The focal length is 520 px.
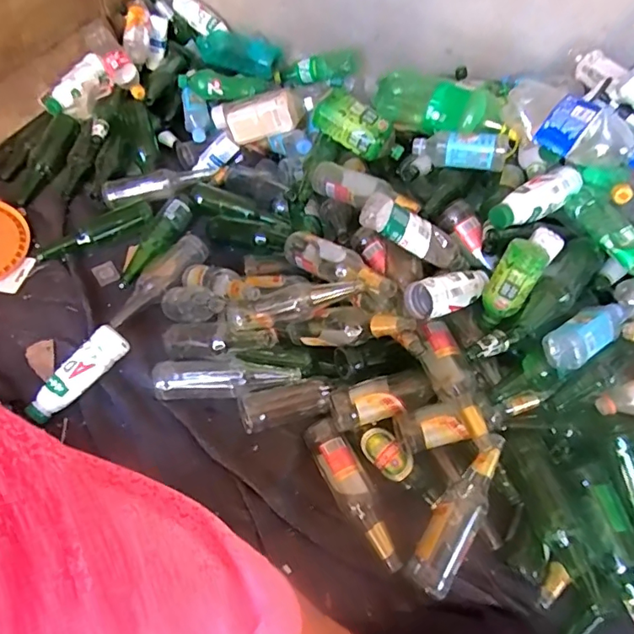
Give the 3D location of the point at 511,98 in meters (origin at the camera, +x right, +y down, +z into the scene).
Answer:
(0.347, -0.390, 0.925)

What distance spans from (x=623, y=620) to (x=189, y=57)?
156.9 centimetres

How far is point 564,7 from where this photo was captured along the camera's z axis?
107.6 centimetres

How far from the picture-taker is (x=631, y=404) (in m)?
0.81

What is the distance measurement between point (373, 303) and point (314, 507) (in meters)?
0.36

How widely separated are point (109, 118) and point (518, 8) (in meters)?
1.01

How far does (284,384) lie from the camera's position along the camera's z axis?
93.7 cm

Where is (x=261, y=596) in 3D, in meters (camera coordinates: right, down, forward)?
(-0.027, 0.135, 0.251)

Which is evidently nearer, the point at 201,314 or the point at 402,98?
the point at 201,314

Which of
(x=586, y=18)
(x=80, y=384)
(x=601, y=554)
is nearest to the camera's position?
(x=601, y=554)

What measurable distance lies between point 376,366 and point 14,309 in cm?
74.2

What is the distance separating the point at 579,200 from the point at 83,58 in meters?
1.21

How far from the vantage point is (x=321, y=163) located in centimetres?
111.0

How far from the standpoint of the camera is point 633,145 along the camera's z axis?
0.86 meters

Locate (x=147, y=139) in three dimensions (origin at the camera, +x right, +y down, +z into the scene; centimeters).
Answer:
(-43.7, -45.9, 134.0)

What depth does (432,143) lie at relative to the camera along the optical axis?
979 millimetres

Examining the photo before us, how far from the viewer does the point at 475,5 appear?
1191 mm

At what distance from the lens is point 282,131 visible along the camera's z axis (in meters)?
1.24

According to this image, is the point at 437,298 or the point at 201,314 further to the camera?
the point at 201,314

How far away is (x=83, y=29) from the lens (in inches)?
53.19

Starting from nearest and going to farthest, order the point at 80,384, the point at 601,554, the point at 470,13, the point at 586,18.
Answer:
the point at 601,554 < the point at 80,384 < the point at 586,18 < the point at 470,13

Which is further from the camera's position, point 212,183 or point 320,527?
point 212,183

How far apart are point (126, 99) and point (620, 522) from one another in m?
1.39
